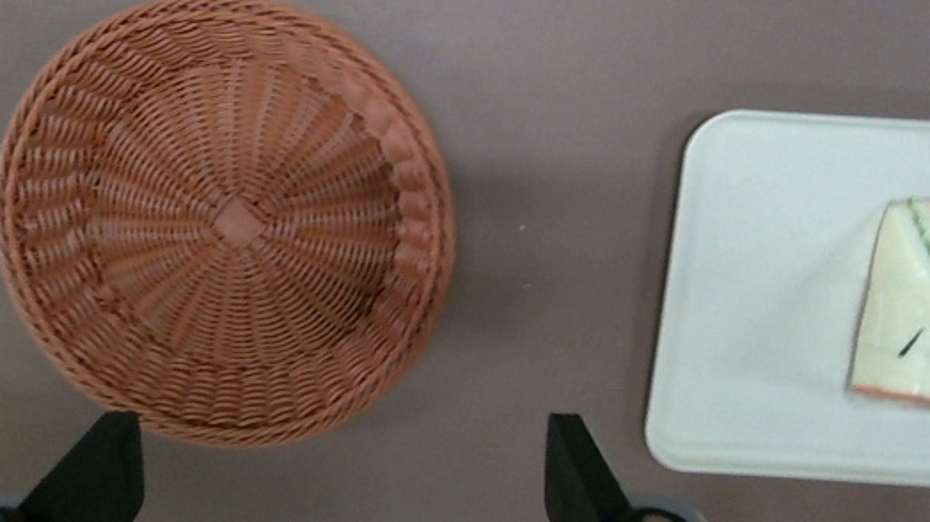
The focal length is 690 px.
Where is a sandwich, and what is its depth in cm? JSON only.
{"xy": [909, 329], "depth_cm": 48.9}
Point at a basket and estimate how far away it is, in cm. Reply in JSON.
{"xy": [229, 221], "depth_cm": 47.3}
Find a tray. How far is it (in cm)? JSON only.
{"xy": [749, 300], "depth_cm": 48.9}
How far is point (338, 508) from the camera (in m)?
0.532
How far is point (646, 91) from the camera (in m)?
0.463
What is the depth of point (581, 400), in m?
0.509
